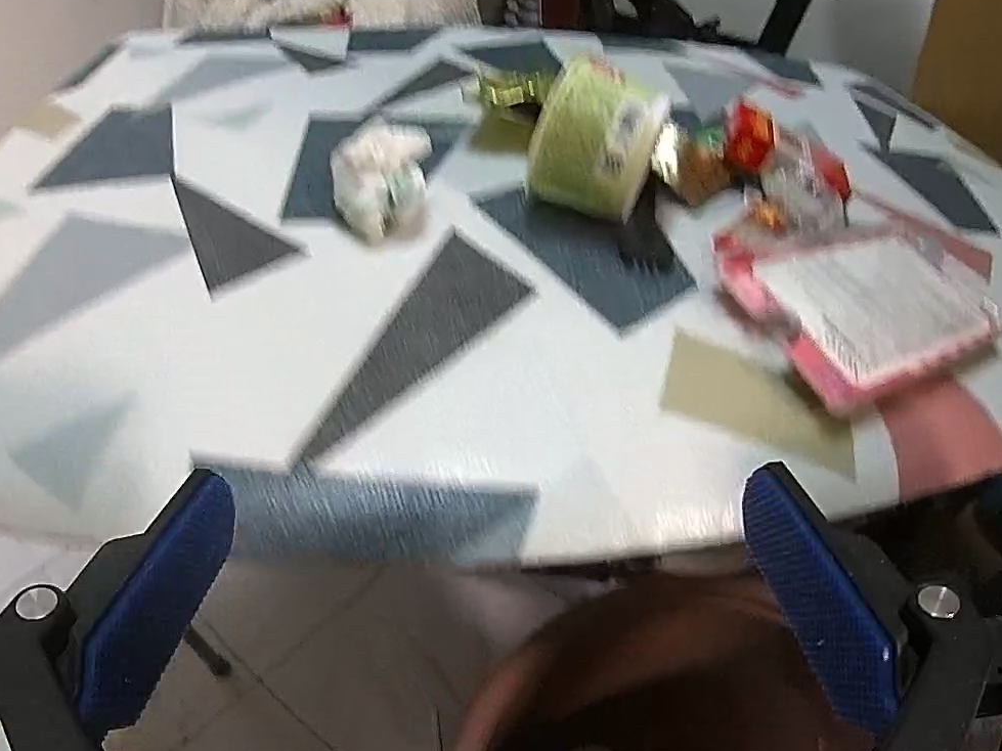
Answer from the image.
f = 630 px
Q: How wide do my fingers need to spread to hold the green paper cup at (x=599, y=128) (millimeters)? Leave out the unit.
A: 57
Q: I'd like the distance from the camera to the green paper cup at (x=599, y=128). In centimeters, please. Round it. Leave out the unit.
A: 29
